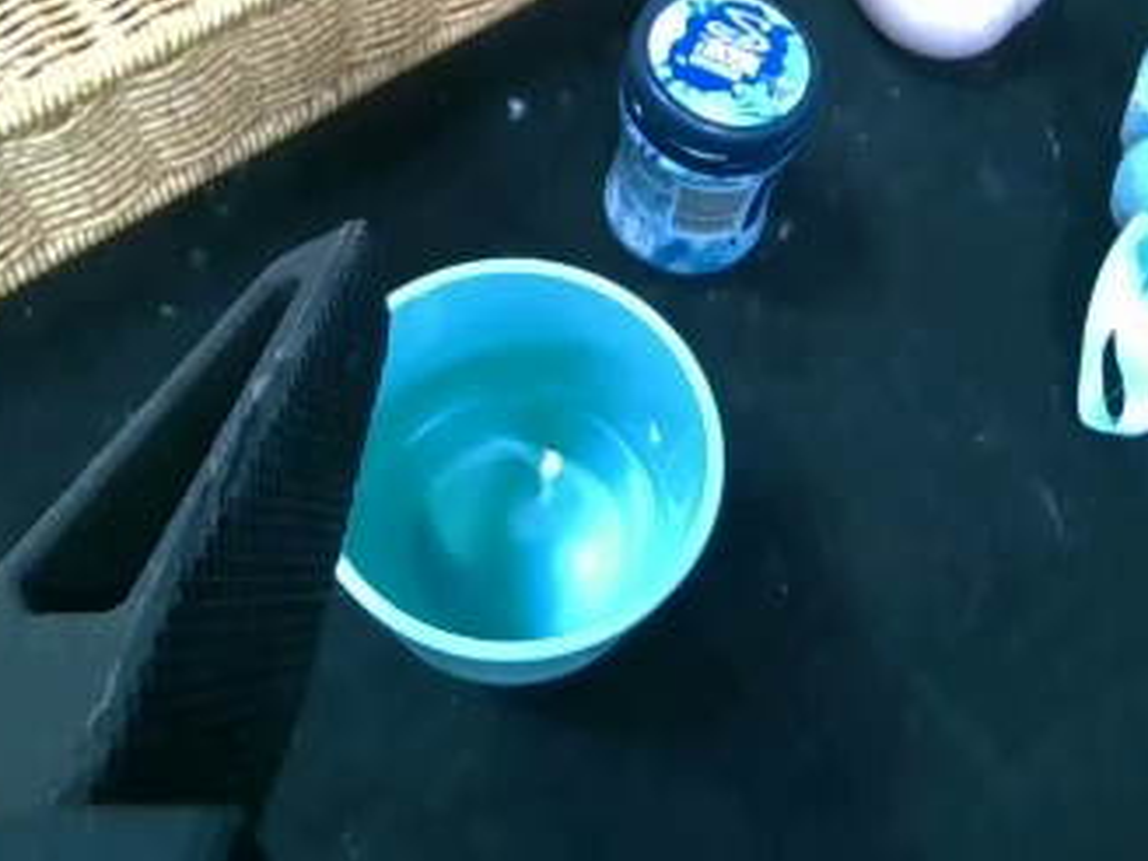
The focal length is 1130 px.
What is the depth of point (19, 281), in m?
0.30
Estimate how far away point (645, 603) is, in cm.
20.6
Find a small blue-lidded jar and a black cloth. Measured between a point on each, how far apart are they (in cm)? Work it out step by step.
Small blue-lidded jar: at (719, 75), depth ≈ 27.5 cm
Black cloth: at (992, 687), depth ≈ 30.1 cm
Offset in the image plane ≈ 17.4 cm
Depth offset = 30.1 − 27.5 = 2.6 cm
Total distance = √(offset in the image plane² + depth offset²) = √(17.4² + 2.6²) = 17.6 cm
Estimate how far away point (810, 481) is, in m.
0.32
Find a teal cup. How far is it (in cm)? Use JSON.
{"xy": [540, 474], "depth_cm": 29.9}
